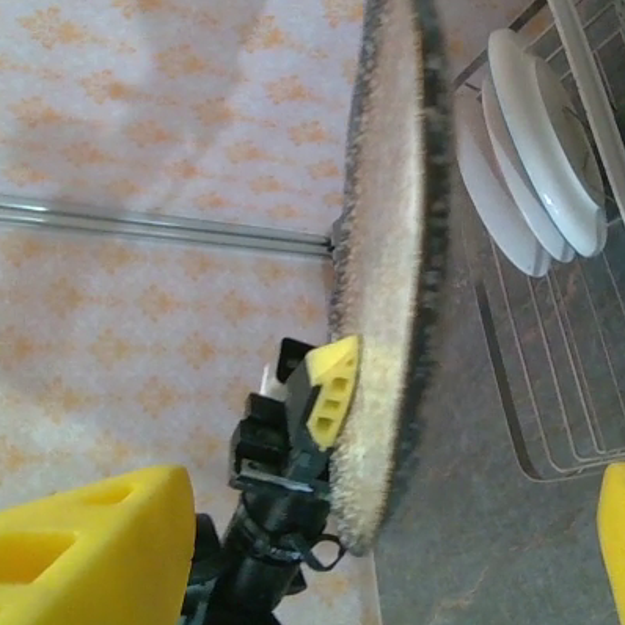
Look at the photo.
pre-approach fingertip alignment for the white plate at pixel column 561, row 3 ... right: 10.2 cm, up: 5.1 cm
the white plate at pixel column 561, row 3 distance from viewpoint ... 37.3 cm
